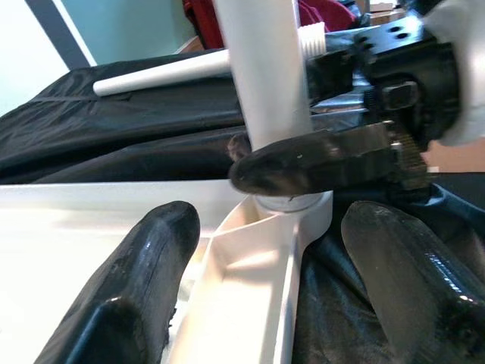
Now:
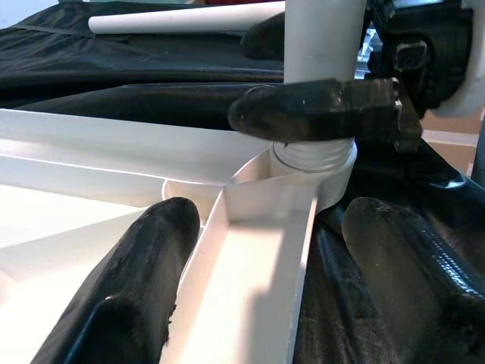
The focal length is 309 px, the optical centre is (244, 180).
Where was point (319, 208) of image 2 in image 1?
[306, 242]
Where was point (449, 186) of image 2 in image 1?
[429, 203]
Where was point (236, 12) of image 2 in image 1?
[221, 57]
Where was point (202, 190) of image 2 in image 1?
hidden
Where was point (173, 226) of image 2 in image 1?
on the gripper
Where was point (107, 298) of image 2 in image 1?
on the gripper
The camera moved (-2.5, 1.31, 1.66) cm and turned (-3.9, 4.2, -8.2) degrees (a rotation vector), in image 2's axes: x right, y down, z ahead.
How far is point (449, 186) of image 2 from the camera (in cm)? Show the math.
Match in image 1: (429, 203)
Lens distortion: small
Corrected for the turn = (429, 203) rotated by (3.9, -4.2, 8.2) degrees = (395, 205)
Shift in x = 395 − 449 = -54 px
Pixels from centre = 395 − 244 = 151 px
Depth = (focal length × move right − pixels from centre × move ahead) / shift = (309 × (-2.5) − 151 × 1.66) / (-54) = (-772.5 − 250.66) / (-54) = -1023.16 / (-54) = 18.9 cm
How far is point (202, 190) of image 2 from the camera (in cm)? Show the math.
Match in image 1: hidden, so can't triangulate
Estimated depth ≈ 18.7 cm
